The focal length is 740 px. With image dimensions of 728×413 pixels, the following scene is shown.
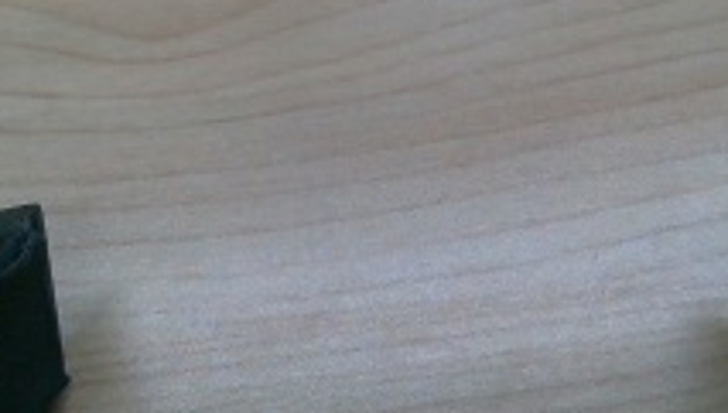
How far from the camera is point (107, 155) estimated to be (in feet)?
0.361

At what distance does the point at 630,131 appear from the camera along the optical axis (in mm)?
113

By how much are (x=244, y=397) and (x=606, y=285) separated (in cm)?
5.1

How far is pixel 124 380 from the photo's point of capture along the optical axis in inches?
3.76

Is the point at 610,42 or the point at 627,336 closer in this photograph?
the point at 627,336

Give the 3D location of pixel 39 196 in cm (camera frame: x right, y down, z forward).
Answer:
(-4.8, -0.1, 10.7)

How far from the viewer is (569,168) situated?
0.360ft

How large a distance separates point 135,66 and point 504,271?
6.5 centimetres

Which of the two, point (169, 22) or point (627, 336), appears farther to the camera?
point (169, 22)

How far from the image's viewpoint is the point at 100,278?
4.00 inches

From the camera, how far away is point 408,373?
0.315 feet

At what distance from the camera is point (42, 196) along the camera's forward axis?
10.7 cm

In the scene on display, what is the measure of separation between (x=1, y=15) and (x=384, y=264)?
0.250 ft

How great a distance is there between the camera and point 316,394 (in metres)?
0.095

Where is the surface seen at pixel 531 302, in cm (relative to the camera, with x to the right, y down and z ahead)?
(2.3, 1.3, 10.1)

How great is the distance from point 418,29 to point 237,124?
33 millimetres

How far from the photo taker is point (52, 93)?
0.115 metres

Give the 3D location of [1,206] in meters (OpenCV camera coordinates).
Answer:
(-0.053, 0.000, 0.107)

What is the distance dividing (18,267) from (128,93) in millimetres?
47
